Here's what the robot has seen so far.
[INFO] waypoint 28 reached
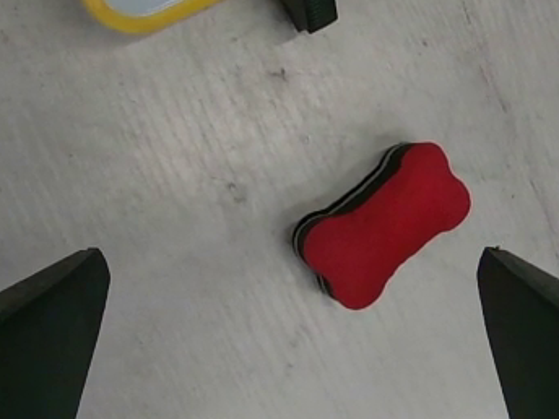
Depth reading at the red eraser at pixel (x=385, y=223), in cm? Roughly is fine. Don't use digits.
twenty-five centimetres
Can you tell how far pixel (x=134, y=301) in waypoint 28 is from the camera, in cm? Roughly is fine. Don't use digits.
twenty-four centimetres
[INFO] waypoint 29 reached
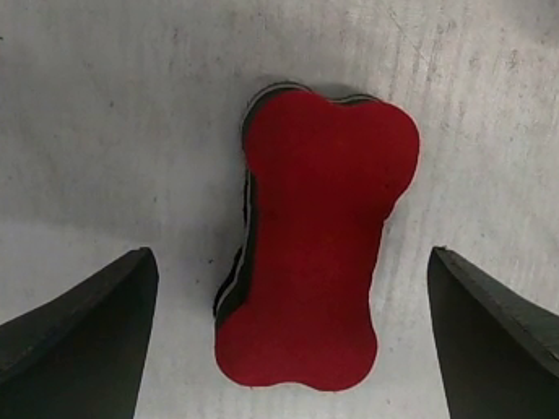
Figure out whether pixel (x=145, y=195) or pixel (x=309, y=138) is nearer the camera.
pixel (x=309, y=138)
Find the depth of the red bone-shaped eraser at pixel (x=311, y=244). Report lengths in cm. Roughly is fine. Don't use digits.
fourteen centimetres
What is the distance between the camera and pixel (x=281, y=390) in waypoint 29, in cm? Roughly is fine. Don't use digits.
eighteen centimetres
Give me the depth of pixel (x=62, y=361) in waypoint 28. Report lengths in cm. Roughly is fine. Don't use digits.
thirteen centimetres
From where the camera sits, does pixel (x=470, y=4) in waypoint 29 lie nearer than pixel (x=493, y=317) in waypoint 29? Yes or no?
no
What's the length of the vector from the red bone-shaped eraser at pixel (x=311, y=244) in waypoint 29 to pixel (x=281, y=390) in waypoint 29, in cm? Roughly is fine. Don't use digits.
six centimetres
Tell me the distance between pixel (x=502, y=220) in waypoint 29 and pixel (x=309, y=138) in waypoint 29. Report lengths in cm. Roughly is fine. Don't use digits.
seven centimetres
